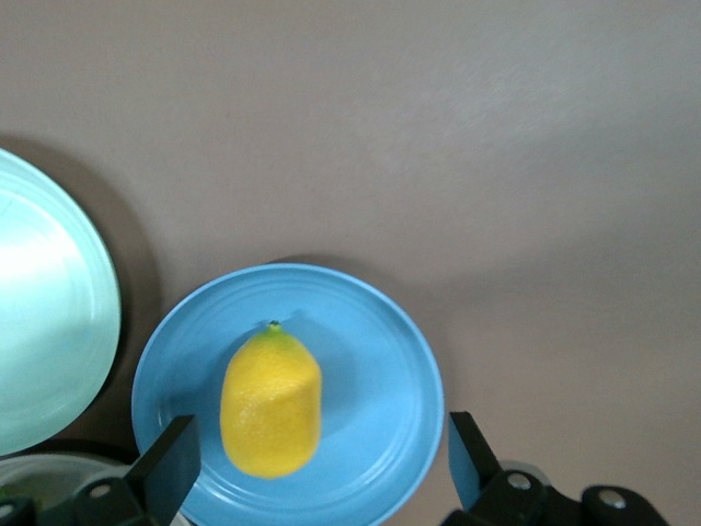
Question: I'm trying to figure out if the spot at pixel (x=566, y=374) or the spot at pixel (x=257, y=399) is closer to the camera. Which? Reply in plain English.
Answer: the spot at pixel (x=257, y=399)

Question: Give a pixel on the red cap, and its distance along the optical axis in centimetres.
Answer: I can't spot any red cap.

